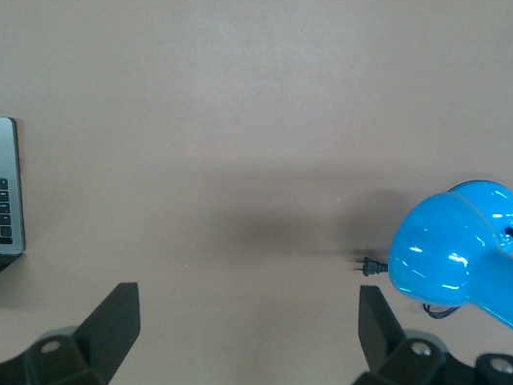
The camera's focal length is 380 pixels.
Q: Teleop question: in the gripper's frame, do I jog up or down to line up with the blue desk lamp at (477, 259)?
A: Go down.
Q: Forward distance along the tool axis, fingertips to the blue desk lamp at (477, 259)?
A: 145 mm along the approach axis.
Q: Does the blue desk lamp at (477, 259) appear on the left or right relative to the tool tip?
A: Right, judging by the image.
